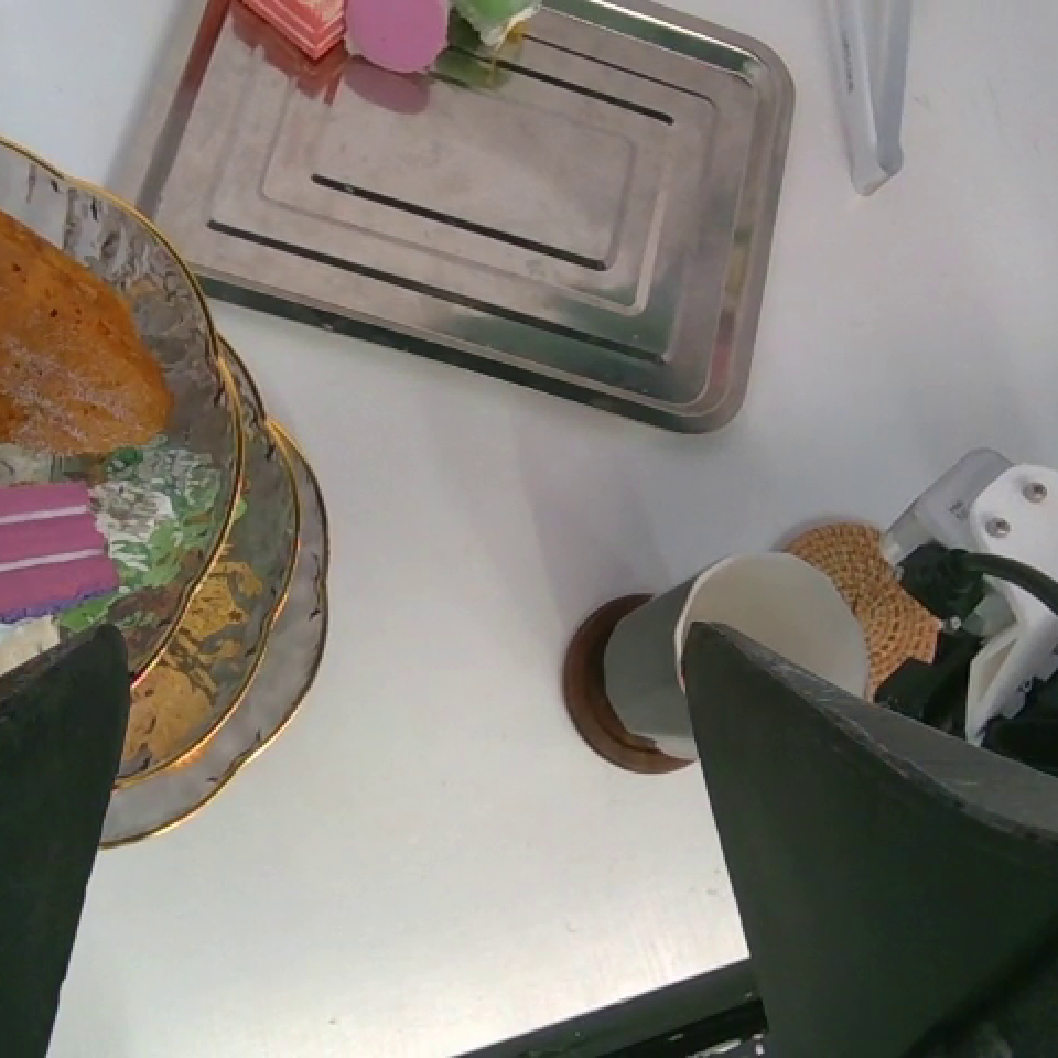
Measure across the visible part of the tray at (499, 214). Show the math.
True size ≈ 35.3 cm
Opposite edges: (163, 71), (768, 248)
Size in the image = √((768 - 163)² + (248 - 71)²) = 630 px
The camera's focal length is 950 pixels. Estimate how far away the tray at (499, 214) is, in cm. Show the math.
Depth = focal length × true size / size in the image = 950 × 35.3 / 630 = 53.2 cm
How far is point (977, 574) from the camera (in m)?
0.27
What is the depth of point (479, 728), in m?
0.47
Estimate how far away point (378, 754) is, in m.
0.46
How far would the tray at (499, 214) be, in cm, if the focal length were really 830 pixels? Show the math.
Depth = focal length × true size / size in the image = 830 × 35.3 / 630 = 46.5 cm
